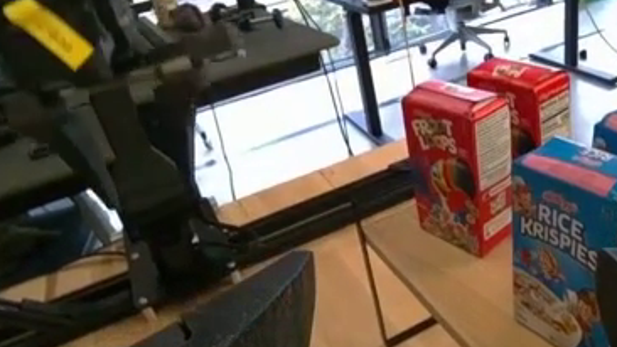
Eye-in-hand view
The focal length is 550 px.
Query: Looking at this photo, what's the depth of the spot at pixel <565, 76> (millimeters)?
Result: about 391 mm
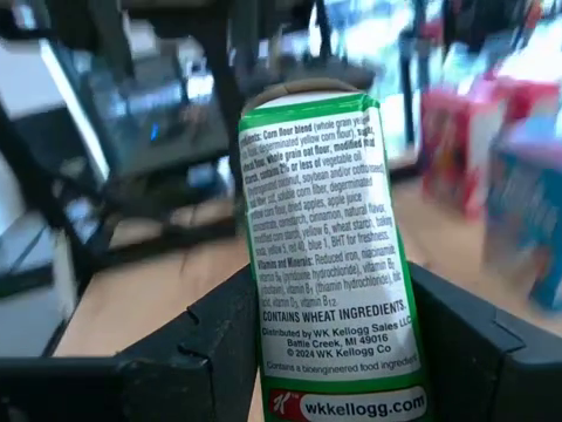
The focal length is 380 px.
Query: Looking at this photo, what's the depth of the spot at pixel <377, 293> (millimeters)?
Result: about 78 mm
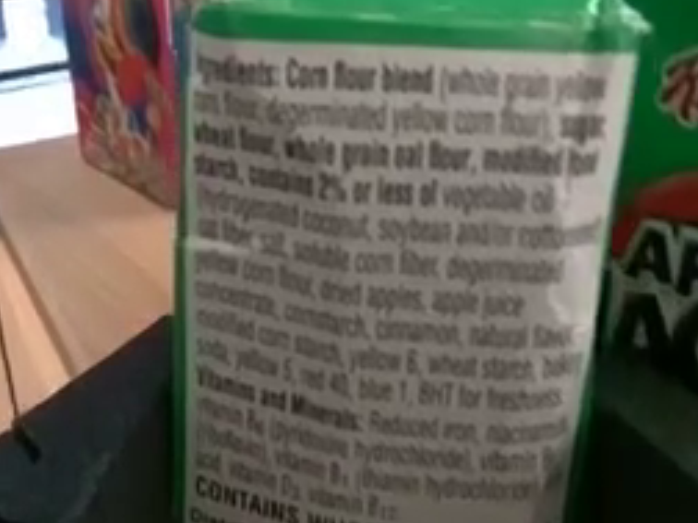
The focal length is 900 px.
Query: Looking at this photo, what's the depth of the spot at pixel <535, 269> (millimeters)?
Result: about 72 mm
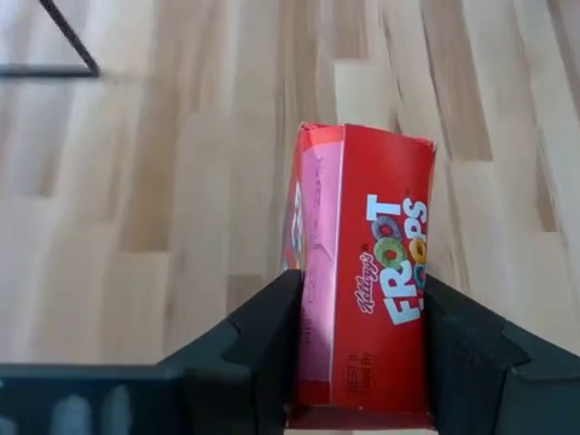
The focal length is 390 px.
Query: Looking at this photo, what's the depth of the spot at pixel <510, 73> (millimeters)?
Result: about 350 mm
